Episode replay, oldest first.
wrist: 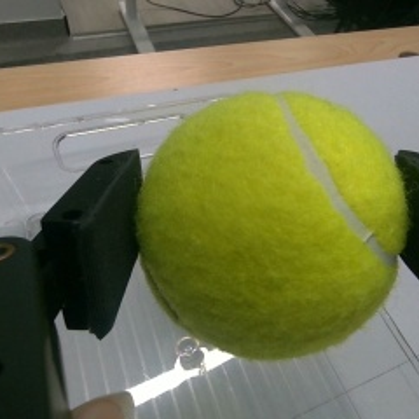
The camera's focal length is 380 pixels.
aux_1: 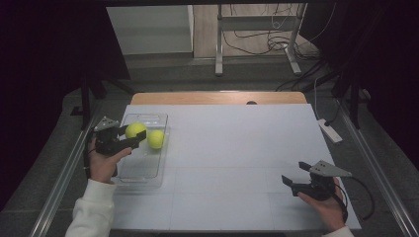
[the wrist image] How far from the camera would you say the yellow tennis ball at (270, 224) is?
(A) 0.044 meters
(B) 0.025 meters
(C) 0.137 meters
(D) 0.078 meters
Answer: (D) 0.078 meters
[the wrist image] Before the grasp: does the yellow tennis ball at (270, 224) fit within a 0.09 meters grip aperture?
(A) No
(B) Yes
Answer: (B) Yes
